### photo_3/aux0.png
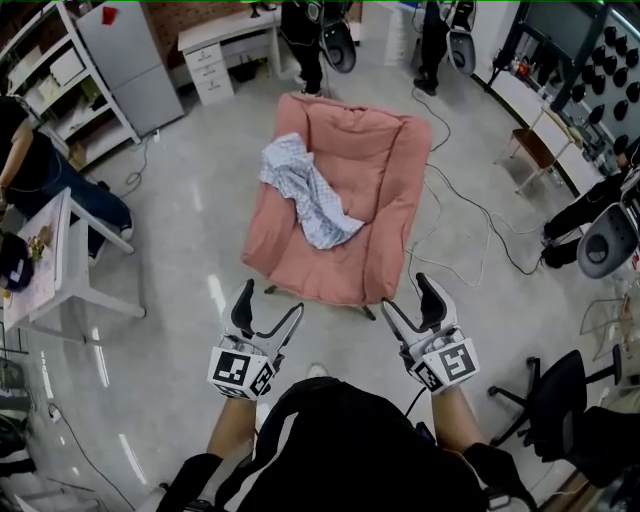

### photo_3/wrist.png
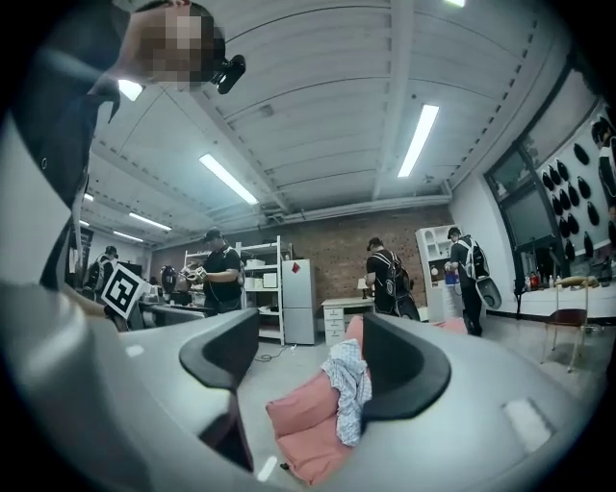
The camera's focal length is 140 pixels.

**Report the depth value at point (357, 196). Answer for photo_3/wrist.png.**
That's 3.03 m.

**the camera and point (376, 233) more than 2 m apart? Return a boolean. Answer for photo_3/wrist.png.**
true

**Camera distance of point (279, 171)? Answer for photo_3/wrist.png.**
It's about 2.20 m away.

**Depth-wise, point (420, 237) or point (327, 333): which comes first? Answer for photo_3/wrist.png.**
Point (327, 333) is in front.

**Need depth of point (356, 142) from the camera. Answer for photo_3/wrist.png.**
Depth: 1.72 m.

